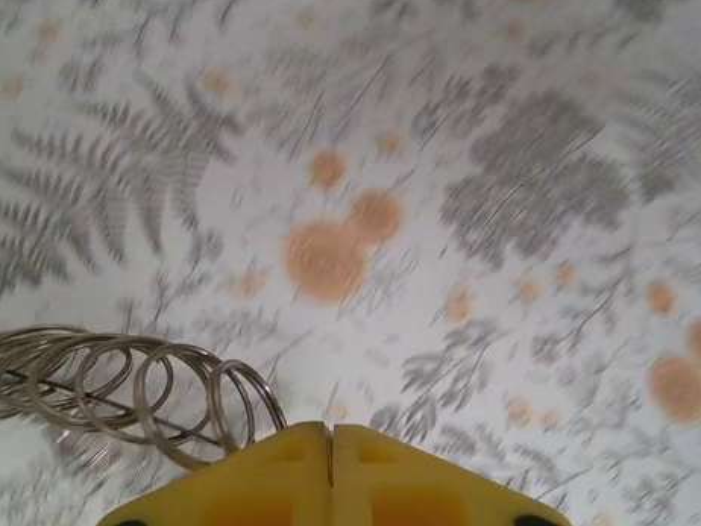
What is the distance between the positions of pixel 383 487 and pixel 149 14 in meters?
0.340

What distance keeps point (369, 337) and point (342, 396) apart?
0.112 feet

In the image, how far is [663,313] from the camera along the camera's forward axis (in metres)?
0.371

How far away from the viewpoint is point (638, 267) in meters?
0.378

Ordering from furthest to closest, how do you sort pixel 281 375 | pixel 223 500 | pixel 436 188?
1. pixel 436 188
2. pixel 281 375
3. pixel 223 500

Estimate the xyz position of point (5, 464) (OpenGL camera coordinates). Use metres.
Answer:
(-0.145, -0.085, -0.242)

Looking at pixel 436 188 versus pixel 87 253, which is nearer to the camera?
pixel 87 253

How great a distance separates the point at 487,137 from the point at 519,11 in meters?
0.121

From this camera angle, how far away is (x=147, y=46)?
0.330m

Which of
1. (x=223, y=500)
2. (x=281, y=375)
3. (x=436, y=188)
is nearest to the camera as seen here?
(x=223, y=500)

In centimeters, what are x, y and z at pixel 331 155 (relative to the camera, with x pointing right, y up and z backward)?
(-1.1, 6.3, -34.1)

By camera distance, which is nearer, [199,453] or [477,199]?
[199,453]

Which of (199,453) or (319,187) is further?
(319,187)

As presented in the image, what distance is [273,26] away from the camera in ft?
1.184

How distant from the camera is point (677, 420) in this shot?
0.348m

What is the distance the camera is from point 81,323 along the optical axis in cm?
27.0

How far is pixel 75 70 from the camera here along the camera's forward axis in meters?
0.311

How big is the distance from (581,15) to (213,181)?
1.043 ft

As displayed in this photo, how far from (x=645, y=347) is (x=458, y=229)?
131 mm

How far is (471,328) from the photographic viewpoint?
1.079ft

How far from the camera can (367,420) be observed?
0.968 ft

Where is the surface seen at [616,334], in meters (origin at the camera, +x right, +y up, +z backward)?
(0.156, -0.042, -0.356)
